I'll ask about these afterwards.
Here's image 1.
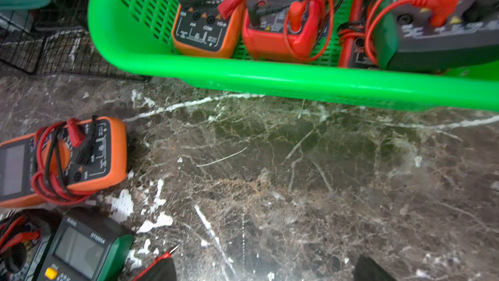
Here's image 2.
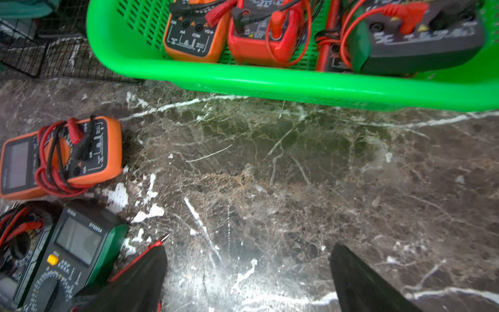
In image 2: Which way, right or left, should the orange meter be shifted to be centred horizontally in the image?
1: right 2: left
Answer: 1
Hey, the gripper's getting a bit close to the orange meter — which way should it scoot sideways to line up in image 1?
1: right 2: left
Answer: 2
